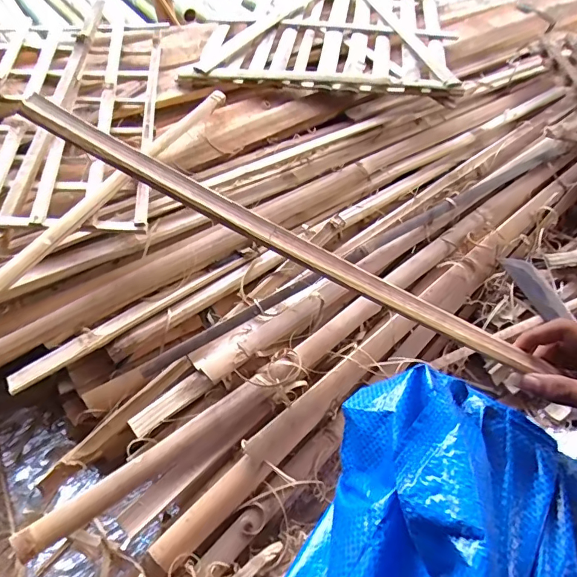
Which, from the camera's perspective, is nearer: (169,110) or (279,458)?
(279,458)

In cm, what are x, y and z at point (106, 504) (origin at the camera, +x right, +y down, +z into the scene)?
(-19.6, 23.3, 48.8)

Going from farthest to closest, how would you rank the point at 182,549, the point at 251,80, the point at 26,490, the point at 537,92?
the point at 537,92
the point at 251,80
the point at 26,490
the point at 182,549

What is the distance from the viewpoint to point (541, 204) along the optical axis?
0.729 meters

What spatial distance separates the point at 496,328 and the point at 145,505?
1.697 ft

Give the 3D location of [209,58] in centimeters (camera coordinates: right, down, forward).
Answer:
(-14.7, -42.9, 84.3)

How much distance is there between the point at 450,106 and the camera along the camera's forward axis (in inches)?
30.33

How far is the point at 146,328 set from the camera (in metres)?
0.580

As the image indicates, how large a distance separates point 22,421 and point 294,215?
1.564 ft

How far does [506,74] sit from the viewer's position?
861 millimetres

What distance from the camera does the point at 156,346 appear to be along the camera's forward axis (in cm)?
58.2

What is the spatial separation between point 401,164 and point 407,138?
5.2 cm

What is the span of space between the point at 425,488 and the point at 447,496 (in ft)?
0.041

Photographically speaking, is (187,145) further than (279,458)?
Yes

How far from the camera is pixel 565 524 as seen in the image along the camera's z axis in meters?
0.321

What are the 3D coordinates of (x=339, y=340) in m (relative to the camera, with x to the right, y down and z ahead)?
(0.067, 0.068, 0.599)

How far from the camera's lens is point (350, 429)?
1.206ft

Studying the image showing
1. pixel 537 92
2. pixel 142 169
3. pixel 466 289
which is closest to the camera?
pixel 142 169

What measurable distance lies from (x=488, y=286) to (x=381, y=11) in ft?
2.161

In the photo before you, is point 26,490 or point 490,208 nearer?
point 26,490

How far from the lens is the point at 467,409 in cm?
35.7

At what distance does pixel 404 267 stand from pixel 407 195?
152 millimetres

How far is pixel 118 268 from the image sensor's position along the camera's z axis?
0.624m
